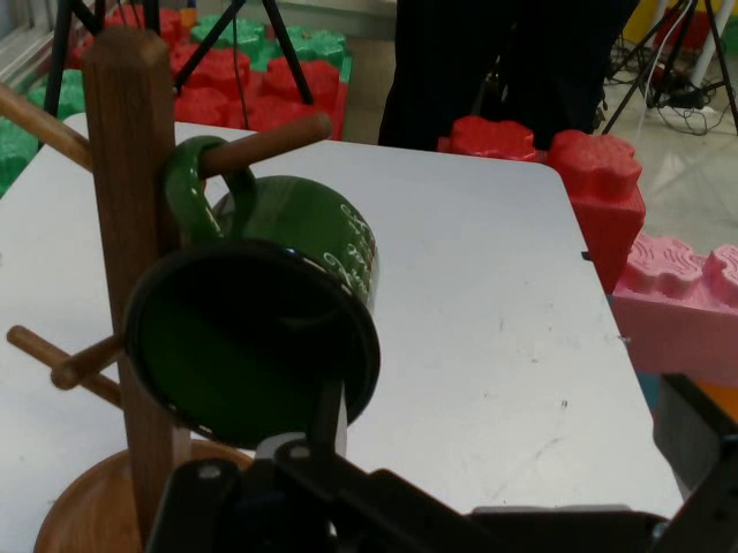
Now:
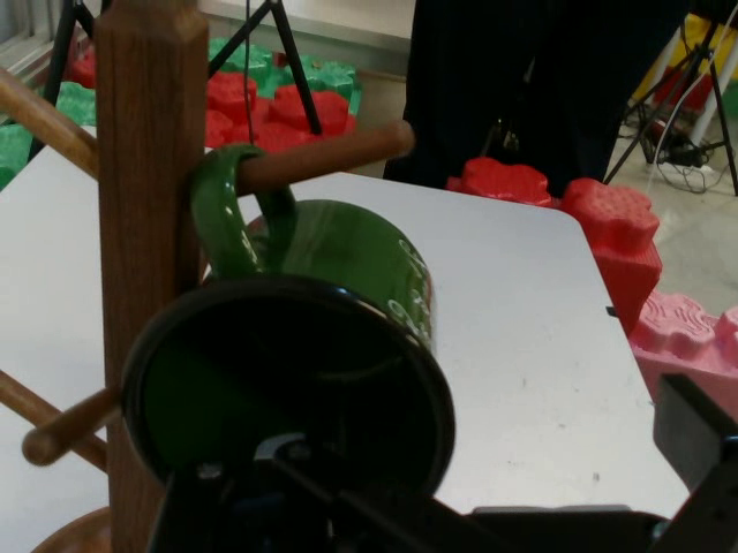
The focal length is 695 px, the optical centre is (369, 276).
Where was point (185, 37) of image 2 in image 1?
[149, 62]
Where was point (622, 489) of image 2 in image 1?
[587, 413]
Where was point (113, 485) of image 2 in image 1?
[128, 419]
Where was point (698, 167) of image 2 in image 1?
[699, 109]
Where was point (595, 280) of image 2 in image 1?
[572, 228]
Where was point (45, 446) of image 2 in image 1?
[68, 376]
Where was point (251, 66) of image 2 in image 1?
[244, 41]
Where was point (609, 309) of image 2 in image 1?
[584, 254]
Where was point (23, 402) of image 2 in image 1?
[52, 355]
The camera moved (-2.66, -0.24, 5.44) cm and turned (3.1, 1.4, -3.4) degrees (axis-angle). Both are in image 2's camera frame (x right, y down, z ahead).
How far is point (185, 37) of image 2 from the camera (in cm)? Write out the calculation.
Match in image 1: (149, 62)
Lens distortion: small
Corrected for the turn = (149, 62) rotated by (-3.1, -1.4, 3.4) degrees = (146, 88)
Disparity in y = 88 - 37 = 51 px
Pixels from centre = 88 - 276 = -188 px
Depth = (focal length * move down - pixels from centre * move ahead) / disparity = (695 * (-0.24) - (-188) * 5.44) / 51 = (-166.8 - (-1022.72)) / 51 = 855.92 / 51 = 16.8 cm
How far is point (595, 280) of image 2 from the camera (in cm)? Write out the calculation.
Match in image 1: (572, 228)
Lens distortion: small
Corrected for the turn = (572, 228) rotated by (-3.1, -1.4, 3.4) degrees = (555, 277)
Disparity in x = 555 - 595 = -40 px
Pixels from centre = 555 - 369 = 186 px
Depth = (focal length * move right - pixels from centre * move ahead) / disparity = (695 * (-2.66) - 186 * 5.44) / (-40) = (-1848.7 - 1011.84) / (-40) = -2860.54 / (-40) = 71.5 cm
